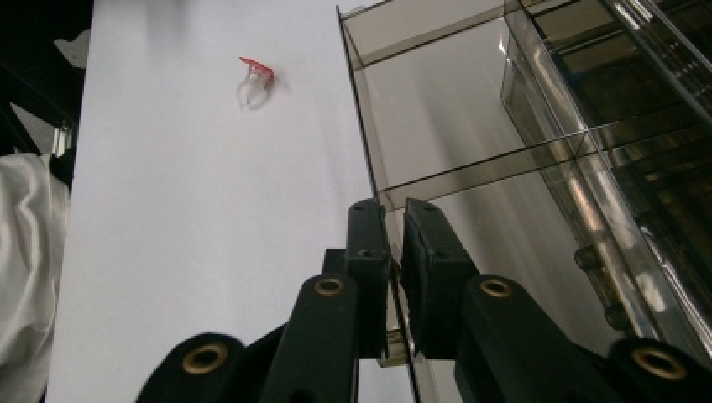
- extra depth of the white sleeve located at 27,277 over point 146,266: 0.091 m
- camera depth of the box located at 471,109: 0.219 m
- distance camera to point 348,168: 0.227 m
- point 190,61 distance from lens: 0.313 m
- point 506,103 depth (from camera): 0.213 m
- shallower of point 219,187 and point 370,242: Point 370,242
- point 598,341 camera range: 0.155 m
